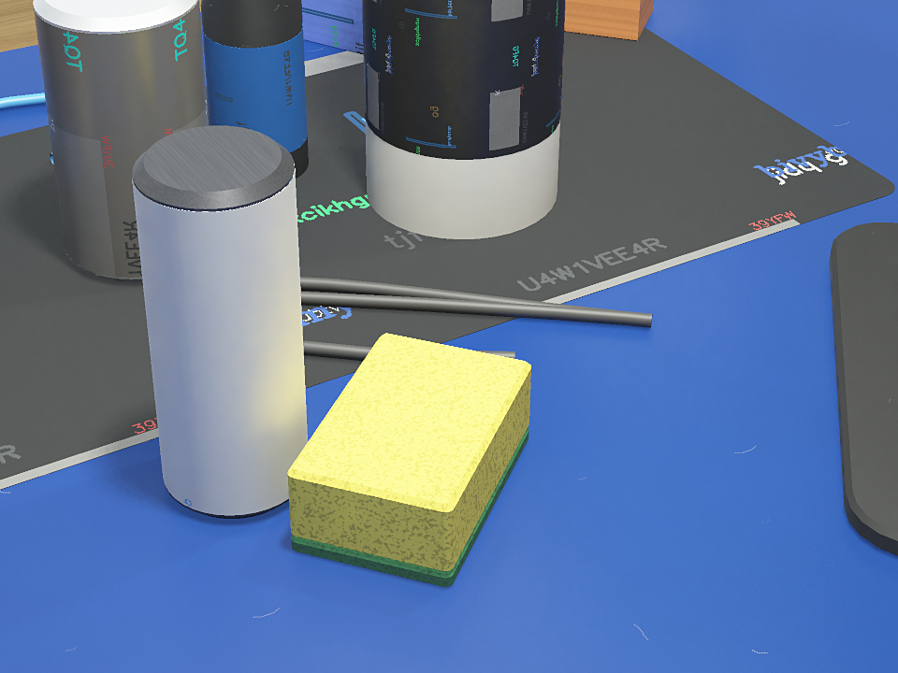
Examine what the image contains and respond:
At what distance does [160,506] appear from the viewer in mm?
673

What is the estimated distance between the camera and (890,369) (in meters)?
0.728

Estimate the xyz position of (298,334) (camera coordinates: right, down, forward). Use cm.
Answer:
(-5.2, -0.1, 64.2)

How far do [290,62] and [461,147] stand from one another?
9.5 cm

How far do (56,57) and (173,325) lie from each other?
17.4 centimetres

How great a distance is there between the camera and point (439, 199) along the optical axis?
2.680 ft

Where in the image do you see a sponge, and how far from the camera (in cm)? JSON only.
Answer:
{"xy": [411, 459], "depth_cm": 63.8}

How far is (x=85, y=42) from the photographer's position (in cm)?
73.0

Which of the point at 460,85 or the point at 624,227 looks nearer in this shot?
the point at 460,85

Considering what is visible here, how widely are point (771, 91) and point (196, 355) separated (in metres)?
0.430

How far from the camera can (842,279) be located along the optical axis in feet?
2.568

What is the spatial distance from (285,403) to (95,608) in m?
0.094

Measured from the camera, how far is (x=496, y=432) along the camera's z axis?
0.654m

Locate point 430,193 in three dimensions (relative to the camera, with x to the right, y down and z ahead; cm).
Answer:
(-0.8, -6.3, 81.6)

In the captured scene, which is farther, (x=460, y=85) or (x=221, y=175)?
(x=460, y=85)

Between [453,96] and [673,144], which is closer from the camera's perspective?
[453,96]

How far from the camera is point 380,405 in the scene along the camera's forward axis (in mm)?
664

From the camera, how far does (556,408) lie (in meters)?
0.723
